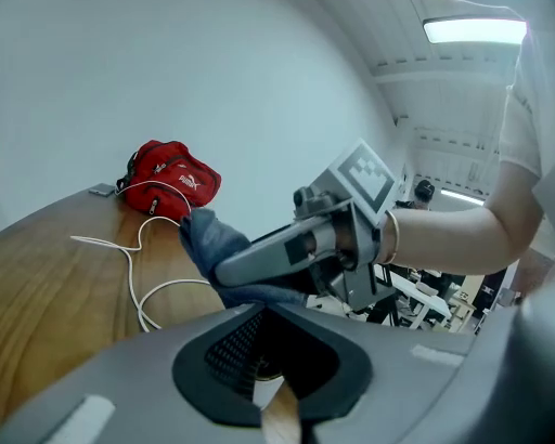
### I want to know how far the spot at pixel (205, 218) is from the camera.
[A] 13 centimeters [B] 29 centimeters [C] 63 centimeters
[A]

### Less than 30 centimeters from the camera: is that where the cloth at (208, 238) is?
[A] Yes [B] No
[A]

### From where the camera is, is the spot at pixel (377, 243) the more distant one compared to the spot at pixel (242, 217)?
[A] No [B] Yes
[A]

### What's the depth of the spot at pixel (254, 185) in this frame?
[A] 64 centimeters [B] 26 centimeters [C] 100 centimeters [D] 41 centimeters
[C]

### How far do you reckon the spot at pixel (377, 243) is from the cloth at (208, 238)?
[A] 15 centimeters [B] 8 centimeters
[A]

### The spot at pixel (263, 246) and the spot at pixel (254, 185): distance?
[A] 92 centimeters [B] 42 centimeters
[A]

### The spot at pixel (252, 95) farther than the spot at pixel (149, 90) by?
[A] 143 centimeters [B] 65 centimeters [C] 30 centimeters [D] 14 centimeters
[C]

